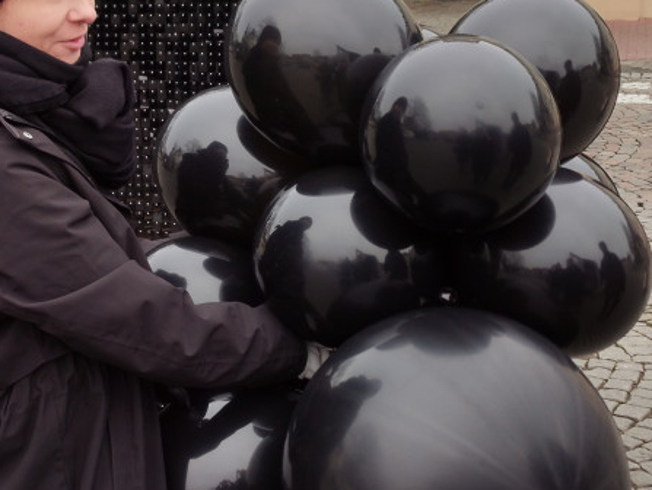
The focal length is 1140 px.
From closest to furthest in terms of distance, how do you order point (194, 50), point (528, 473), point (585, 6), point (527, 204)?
point (528, 473)
point (527, 204)
point (585, 6)
point (194, 50)

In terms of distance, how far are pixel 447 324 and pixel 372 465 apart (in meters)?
0.24

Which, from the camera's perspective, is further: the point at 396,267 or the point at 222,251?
the point at 222,251

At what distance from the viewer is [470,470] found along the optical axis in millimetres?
1615

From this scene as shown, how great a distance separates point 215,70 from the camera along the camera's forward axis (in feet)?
13.7

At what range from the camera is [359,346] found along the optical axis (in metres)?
1.75

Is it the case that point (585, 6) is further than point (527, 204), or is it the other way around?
point (585, 6)

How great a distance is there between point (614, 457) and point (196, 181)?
3.20 ft

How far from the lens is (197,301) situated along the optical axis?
208 centimetres

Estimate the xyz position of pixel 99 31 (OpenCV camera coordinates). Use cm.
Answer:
(-85, -80, 417)

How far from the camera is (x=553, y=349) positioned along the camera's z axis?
1.78m

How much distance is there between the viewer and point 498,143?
1.77m

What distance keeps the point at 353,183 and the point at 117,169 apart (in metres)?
0.41

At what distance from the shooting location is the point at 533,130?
1797 mm

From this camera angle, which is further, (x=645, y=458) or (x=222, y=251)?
(x=645, y=458)

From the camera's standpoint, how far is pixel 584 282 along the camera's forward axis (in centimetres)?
196

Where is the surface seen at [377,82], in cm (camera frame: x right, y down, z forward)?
(9, -27, 192)

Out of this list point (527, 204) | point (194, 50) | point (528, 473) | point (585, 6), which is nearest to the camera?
point (528, 473)

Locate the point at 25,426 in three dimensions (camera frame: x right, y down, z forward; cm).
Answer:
(-46, 28, 172)

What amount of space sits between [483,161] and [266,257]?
410mm

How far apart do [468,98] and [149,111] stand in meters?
2.64

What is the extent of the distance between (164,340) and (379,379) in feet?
1.04

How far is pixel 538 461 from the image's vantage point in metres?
1.62
